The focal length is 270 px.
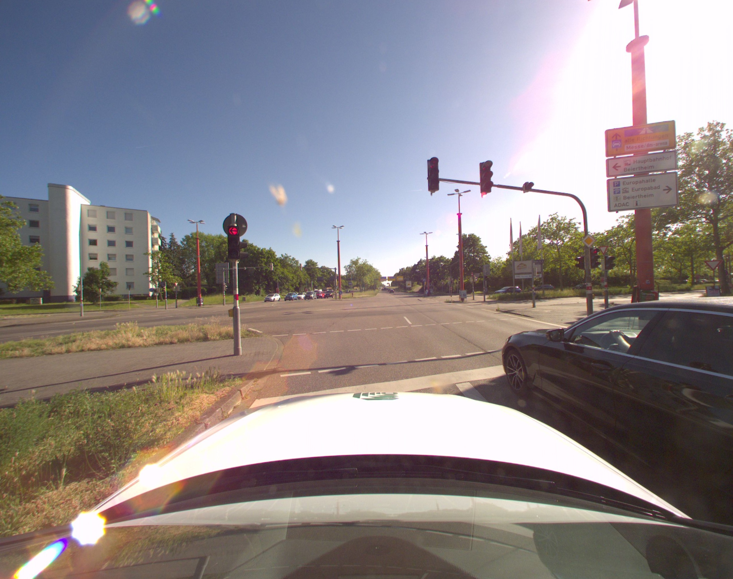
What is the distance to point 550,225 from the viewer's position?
37.4 meters

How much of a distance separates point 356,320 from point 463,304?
15.2 meters

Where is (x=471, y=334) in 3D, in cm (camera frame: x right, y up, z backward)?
(335, -155, -918)

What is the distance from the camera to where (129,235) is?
182 ft

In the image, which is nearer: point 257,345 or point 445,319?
point 257,345

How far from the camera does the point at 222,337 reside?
9.42 m

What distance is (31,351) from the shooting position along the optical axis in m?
7.82

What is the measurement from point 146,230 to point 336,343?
68.4m

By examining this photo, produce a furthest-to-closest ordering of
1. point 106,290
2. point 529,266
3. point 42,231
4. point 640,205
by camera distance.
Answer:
point 42,231 → point 106,290 → point 529,266 → point 640,205

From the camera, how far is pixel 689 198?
877 inches

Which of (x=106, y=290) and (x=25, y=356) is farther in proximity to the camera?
(x=106, y=290)

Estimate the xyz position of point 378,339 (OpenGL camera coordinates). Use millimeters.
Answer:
(209, -1612, -8611)

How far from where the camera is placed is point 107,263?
53835 millimetres

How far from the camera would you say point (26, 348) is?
8306 millimetres

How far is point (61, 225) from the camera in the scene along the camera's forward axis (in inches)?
1881

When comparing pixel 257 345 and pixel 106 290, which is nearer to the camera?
pixel 257 345

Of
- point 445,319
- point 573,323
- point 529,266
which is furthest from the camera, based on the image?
point 529,266

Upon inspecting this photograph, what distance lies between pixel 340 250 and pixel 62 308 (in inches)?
1658

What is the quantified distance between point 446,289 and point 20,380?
74829mm

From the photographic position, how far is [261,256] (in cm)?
6363

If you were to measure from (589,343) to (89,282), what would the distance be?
202 feet

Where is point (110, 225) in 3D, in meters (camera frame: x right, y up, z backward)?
(-51.51, 12.17, -54.17)

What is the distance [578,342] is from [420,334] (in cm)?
680
